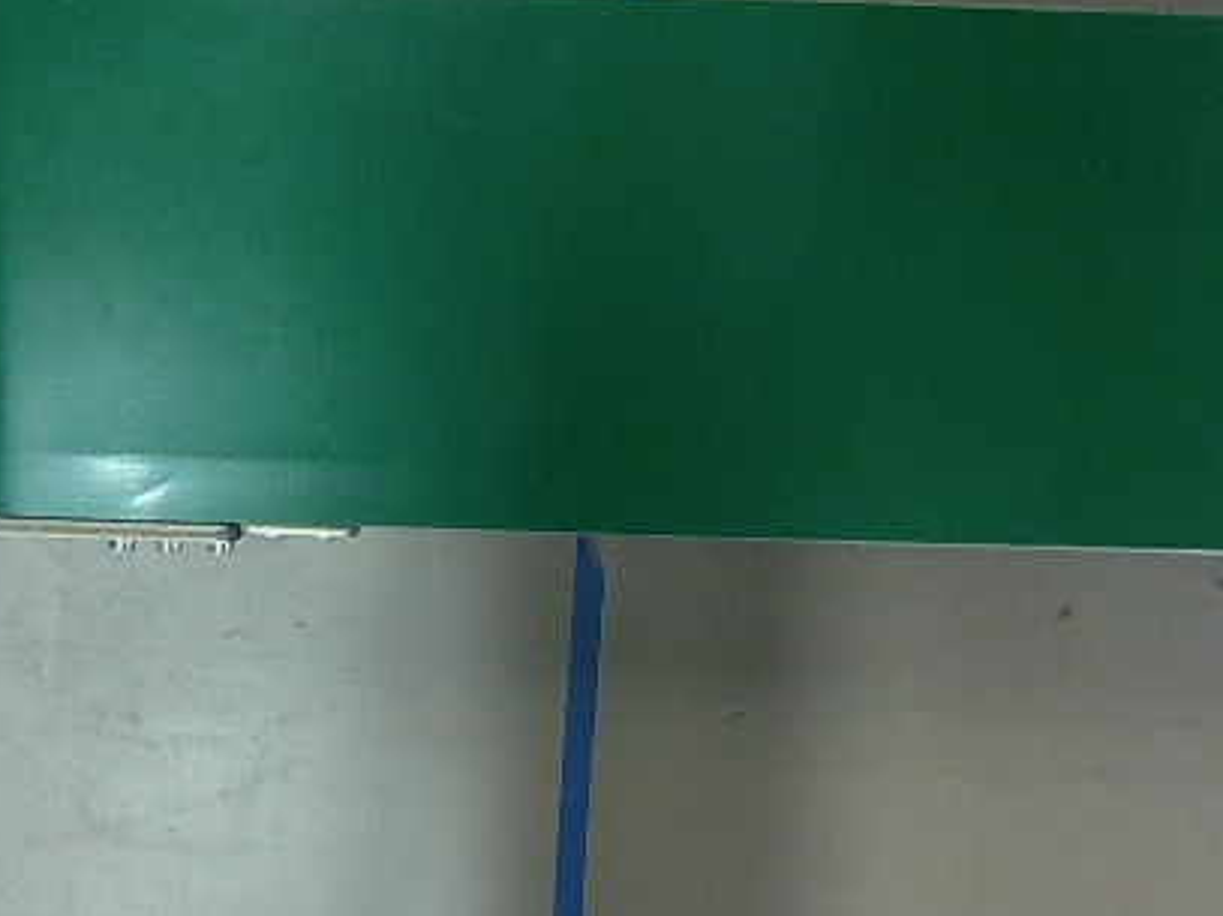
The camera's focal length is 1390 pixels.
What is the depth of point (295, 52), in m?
0.386
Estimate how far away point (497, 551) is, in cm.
46.6
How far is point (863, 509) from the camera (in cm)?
39.6
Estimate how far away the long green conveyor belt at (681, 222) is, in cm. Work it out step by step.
True span ≈ 14.8 cm
Endpoints: (673, 531), (687, 0)
Span in the image = √((687 − 673)² + (531 − 0)²) = 531 px
Depth = focal length × true span ÷ span in the image = 1390 × 14.8 ÷ 531 = 38.7 cm
